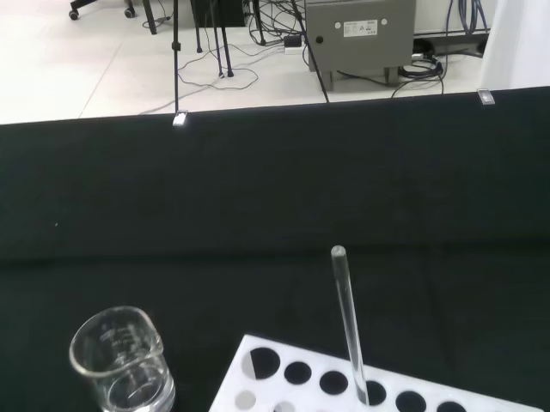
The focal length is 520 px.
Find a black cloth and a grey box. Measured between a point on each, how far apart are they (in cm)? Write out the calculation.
Black cloth: pixel (275, 189), depth ≈ 71.9 cm
Grey box: pixel (362, 35), depth ≈ 218.9 cm
Gap across the image ≈ 77.4 cm
Depth gap = 218.9 − 71.9 = 147.0 cm
Distance = √(gap across the image² + depth gap²) = √(77.4² + 147.0²) = 166.1 cm
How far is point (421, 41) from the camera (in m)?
2.518
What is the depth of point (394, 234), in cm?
63.1
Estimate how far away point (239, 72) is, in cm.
259.7
